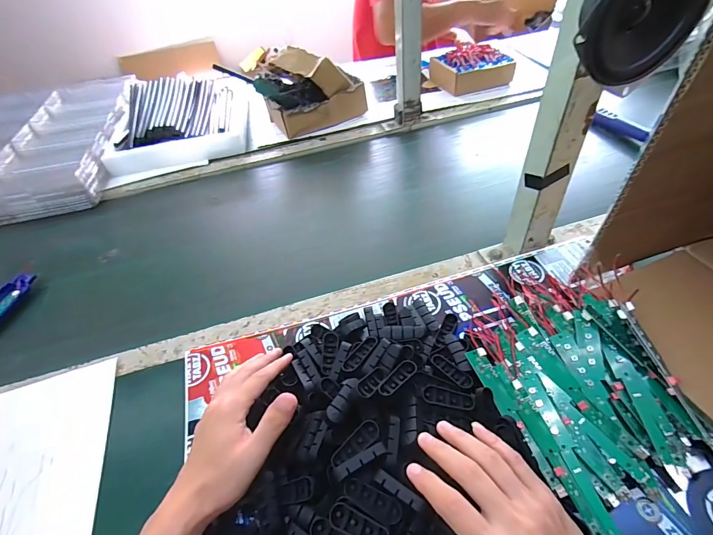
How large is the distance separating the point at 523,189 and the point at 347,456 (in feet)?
1.215

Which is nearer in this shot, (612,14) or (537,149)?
(612,14)

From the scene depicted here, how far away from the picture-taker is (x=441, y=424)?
1.083 feet

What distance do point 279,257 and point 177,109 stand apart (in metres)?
0.449

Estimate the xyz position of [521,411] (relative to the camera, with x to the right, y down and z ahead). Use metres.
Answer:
(0.157, 0.137, 0.352)

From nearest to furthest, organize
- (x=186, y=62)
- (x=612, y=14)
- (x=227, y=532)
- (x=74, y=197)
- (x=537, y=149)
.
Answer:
1. (x=612, y=14)
2. (x=227, y=532)
3. (x=537, y=149)
4. (x=74, y=197)
5. (x=186, y=62)

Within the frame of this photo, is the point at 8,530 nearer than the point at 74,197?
Yes

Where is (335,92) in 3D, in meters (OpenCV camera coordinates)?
(-0.045, -0.382, 0.815)

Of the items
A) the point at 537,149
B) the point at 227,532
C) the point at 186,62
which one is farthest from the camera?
the point at 186,62

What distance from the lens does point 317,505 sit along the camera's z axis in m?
0.292

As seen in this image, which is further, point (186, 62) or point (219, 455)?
point (186, 62)

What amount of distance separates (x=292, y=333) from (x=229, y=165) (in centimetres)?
47.7

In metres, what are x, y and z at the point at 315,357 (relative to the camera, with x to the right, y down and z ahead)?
(-0.043, 0.096, 0.396)

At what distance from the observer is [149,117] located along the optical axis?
85.9 centimetres

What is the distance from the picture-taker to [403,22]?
0.696 m

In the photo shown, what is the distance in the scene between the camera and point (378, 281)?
52.6 cm

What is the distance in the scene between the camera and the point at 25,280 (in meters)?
0.582

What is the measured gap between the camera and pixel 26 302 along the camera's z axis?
56.9cm

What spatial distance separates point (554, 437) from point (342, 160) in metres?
0.679

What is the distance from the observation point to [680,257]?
0.468 m

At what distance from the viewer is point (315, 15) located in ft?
7.552

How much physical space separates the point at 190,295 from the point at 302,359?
0.401m

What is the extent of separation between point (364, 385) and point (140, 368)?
0.301 meters
